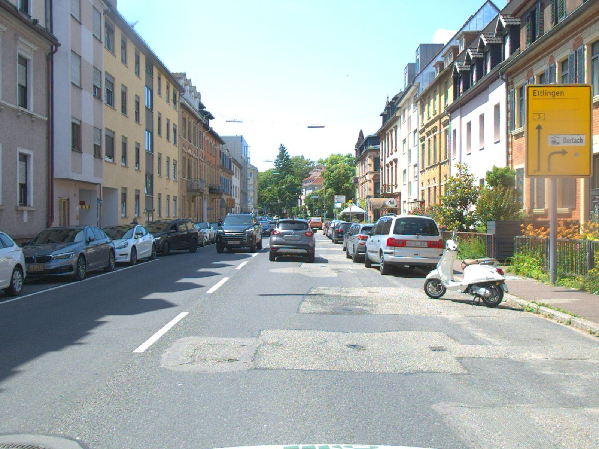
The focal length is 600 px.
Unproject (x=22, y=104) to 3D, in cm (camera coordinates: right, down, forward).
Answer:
(-1022, -421, 2226)

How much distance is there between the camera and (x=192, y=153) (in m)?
56.3

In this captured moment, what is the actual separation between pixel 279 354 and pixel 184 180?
152 feet

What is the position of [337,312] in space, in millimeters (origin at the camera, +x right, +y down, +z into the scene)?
(657, 1449, 10483)

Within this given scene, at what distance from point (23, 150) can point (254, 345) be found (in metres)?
17.3

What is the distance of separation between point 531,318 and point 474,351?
3133mm

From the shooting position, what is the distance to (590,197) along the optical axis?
19133 mm

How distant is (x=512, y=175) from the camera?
23.0 m

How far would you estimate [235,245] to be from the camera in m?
29.2

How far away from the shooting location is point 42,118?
75.7 feet

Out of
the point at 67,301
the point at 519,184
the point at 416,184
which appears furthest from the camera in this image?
the point at 416,184

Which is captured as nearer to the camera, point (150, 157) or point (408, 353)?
point (408, 353)

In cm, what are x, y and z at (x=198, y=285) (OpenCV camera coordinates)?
(-245, 142, 1470)

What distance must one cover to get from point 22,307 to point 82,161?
15788mm

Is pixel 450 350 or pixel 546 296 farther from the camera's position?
pixel 546 296

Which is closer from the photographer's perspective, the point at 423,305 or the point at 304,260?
the point at 423,305

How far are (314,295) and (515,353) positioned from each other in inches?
236

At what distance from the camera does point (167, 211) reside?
46702 millimetres

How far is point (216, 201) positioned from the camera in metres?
73.0

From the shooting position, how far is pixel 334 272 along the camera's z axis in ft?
60.2

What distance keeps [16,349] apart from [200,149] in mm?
54960

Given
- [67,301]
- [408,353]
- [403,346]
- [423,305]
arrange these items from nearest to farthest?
[408,353] < [403,346] < [423,305] < [67,301]

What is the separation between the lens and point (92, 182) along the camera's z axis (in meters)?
27.4
